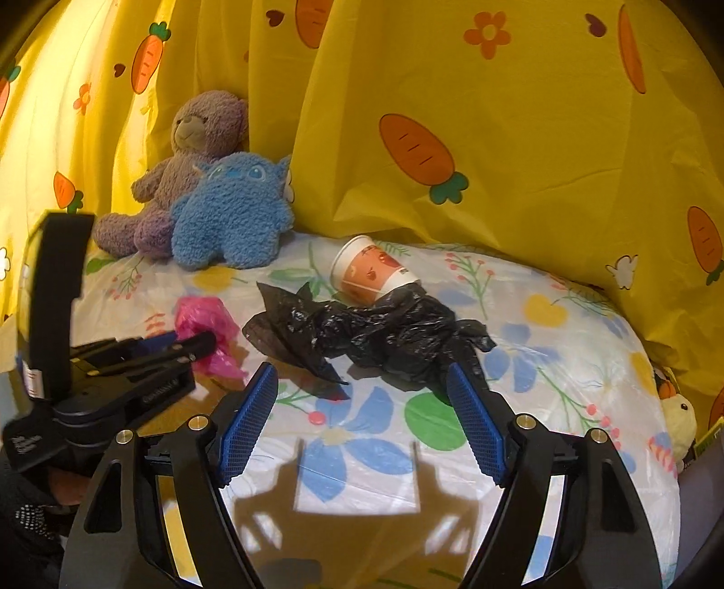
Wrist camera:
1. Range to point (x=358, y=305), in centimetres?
From the lens, point (x=358, y=305) is about 31.6 centimetres away.
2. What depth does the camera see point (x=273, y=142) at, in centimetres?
Point (x=273, y=142) is at a depth of 40.6 centimetres.
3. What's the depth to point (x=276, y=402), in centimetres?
From the viewpoint of this photo, point (x=276, y=402) is 21.3 centimetres away.
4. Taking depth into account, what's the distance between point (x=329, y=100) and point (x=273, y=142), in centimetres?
The Euclidean distance from point (x=329, y=100) to point (x=273, y=142) measures 17.3 centimetres.
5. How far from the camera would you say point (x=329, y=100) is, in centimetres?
Point (x=329, y=100) appears at a camera distance of 27.4 centimetres.
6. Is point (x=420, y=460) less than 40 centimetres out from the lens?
Yes.
